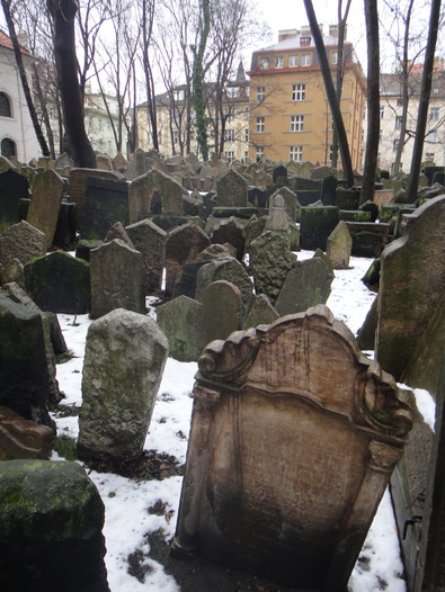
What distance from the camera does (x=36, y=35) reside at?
23.1 meters

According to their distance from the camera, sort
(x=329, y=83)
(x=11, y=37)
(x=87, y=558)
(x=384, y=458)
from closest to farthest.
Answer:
(x=87, y=558), (x=384, y=458), (x=329, y=83), (x=11, y=37)

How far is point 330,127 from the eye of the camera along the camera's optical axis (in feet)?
149

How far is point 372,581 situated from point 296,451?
92 centimetres

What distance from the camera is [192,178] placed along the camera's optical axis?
19.1 metres

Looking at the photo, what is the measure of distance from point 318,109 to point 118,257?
1793 inches

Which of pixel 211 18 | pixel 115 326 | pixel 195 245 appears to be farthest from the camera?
pixel 211 18

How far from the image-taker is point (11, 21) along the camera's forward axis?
1794 cm

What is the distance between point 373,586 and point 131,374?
77.1 inches

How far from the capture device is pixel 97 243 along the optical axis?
6.90 meters

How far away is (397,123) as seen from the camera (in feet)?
165

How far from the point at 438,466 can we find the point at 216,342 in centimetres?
114

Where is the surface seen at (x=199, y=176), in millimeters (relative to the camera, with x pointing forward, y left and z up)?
(21745, 1066, 5683)

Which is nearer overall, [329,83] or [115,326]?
[115,326]

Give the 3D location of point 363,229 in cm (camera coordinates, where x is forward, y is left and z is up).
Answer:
(984, -305, 145)

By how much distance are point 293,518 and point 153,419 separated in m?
1.81

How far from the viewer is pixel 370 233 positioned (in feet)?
32.1

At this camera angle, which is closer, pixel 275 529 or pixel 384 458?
pixel 384 458

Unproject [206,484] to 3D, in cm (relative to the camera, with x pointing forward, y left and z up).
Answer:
(246, 9, -104)

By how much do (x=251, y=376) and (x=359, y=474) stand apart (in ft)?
2.33

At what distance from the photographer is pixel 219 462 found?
94.7 inches

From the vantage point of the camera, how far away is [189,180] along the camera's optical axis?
61.8 ft

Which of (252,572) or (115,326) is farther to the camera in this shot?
(115,326)
